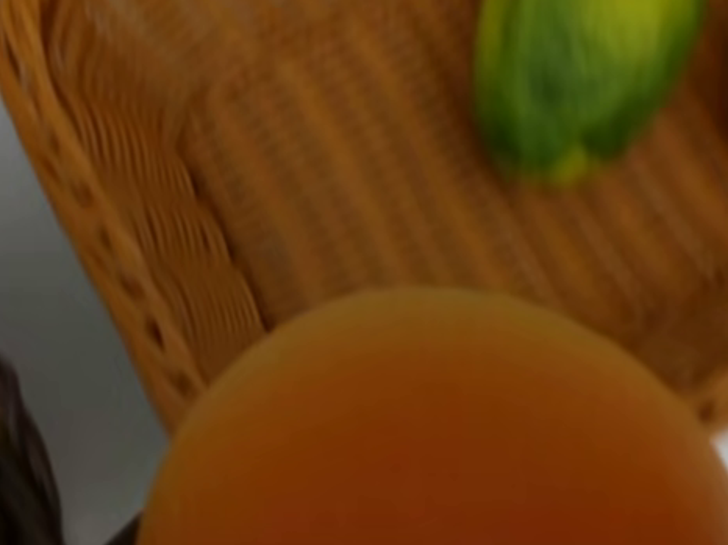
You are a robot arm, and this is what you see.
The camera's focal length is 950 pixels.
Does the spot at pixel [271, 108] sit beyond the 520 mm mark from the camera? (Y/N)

N

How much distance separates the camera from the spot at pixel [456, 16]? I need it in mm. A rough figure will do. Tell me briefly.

308 mm or so.

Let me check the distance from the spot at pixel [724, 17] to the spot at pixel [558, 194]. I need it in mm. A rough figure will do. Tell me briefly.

It's about 82 mm.

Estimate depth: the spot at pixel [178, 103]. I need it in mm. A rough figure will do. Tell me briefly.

It's roughly 299 mm from the lens.

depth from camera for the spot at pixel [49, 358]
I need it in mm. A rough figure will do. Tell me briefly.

Roughly 287 mm from the viewpoint.

